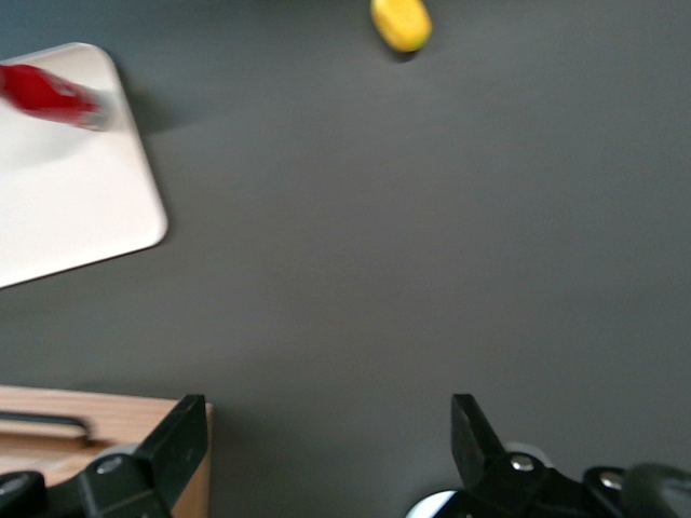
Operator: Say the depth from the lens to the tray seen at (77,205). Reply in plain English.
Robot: 548 mm from the camera.
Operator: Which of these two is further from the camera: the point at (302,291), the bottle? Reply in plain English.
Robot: I'd go with the point at (302,291).
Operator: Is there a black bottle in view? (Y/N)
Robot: N
